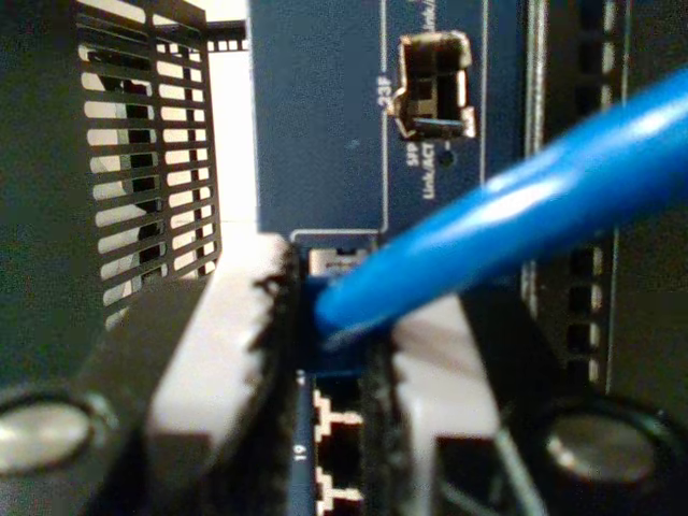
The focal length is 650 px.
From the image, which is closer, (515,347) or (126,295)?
(515,347)

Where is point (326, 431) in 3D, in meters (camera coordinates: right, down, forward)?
(-0.005, 0.031, 0.116)

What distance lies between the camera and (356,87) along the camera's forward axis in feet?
0.348

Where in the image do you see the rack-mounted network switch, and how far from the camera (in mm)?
(324, 129), 108 mm

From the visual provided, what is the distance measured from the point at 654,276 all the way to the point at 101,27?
335 millimetres

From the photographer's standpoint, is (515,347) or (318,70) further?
(318,70)

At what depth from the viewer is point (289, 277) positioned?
9.1cm

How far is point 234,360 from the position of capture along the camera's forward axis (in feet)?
0.237

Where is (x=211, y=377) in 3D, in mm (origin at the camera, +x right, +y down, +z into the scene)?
(-15, 13, 69)

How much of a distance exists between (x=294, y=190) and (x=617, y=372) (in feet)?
0.192

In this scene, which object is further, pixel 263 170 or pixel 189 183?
pixel 189 183

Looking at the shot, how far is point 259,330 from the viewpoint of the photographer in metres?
0.078

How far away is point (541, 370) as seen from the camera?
7.2 centimetres

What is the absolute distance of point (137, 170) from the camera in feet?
1.259

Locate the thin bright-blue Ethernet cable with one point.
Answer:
(516,230)

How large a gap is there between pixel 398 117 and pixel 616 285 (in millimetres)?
42

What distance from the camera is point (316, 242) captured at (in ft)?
0.366

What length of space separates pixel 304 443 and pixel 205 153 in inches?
16.46

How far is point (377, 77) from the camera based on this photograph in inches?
4.15
